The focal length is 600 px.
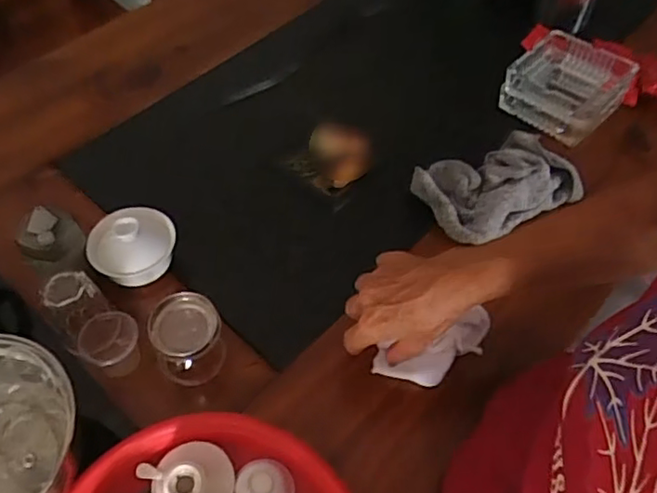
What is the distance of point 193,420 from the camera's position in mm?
514

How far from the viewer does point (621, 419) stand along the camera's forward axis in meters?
0.287

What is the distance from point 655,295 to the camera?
1.023ft

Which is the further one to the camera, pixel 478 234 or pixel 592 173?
pixel 592 173

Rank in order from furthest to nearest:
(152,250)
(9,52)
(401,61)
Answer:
(9,52), (401,61), (152,250)

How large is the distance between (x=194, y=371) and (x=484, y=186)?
1.210 feet

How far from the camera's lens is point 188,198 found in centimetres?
69.8

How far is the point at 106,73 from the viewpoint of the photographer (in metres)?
0.791

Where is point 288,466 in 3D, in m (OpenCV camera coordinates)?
(-0.034, 0.185, 0.507)

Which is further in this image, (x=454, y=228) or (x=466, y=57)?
(x=466, y=57)

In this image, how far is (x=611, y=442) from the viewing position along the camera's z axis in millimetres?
289

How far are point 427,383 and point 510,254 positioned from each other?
178 mm

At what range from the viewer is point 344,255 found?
0.704 m

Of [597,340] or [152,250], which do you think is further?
[152,250]

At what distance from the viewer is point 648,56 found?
0.866 meters

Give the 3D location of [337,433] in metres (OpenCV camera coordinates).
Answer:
(0.008, 0.169, 0.545)

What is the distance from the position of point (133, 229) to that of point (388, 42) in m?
0.622

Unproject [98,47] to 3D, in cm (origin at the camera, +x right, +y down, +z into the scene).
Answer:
(-32.5, -28.1, 83.6)

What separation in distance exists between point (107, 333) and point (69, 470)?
0.127 m

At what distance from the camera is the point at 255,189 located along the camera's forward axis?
68.7 centimetres

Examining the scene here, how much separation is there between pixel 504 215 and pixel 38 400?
488mm

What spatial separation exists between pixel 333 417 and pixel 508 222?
11.53 inches

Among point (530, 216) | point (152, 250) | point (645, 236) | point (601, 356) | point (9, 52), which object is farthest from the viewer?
point (9, 52)
